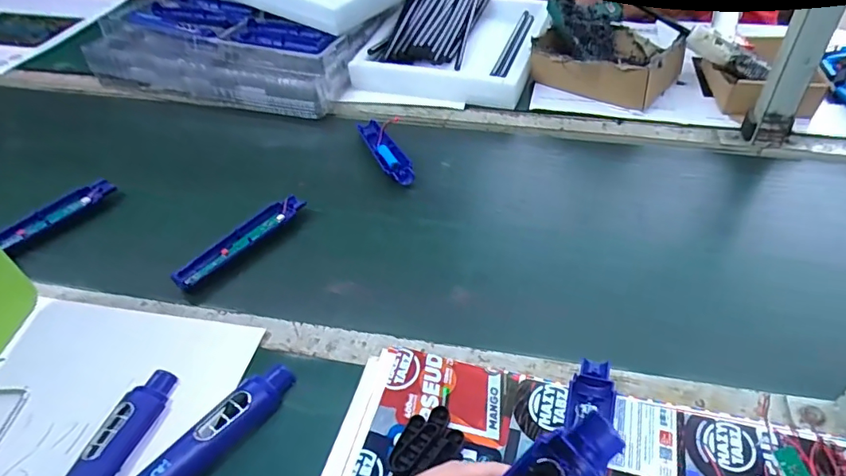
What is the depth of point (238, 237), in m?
0.612
